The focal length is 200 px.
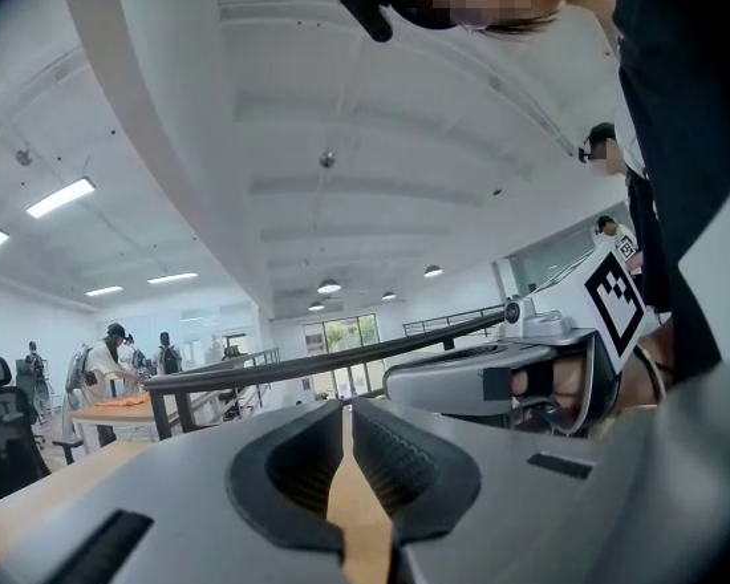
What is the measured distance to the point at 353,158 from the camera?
108.98 inches

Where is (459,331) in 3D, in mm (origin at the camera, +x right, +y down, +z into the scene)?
(576, 234, 1154)

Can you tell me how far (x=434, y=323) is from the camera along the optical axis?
6.129 metres

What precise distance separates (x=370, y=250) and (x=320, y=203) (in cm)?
251.9

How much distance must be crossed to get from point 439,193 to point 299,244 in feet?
11.348

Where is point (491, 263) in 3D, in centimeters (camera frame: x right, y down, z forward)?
(355.5, -80.4, 517.3)

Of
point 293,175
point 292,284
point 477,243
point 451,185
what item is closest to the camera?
point 293,175

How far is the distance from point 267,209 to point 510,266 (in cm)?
643.3

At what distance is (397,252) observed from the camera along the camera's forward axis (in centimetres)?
620.6

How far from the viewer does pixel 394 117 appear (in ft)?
7.060

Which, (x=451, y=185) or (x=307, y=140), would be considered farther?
(x=451, y=185)

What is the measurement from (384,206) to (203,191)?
3570 mm

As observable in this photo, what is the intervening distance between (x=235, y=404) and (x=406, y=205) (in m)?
4.640

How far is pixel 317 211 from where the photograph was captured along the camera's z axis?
385.2 centimetres

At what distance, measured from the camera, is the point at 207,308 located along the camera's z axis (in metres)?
4.142

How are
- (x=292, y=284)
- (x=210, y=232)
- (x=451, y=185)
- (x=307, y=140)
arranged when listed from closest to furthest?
(x=210, y=232), (x=307, y=140), (x=451, y=185), (x=292, y=284)

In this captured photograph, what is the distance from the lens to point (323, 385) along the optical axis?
22.032 feet

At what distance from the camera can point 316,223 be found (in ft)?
13.979

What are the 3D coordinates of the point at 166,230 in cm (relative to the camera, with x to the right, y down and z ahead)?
(-381.1, -123.7, 276.7)

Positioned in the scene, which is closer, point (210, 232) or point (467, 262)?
point (210, 232)

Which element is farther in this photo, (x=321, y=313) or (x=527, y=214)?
(x=321, y=313)

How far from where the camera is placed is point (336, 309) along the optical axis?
6.345 metres

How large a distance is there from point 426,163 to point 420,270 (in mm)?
4011
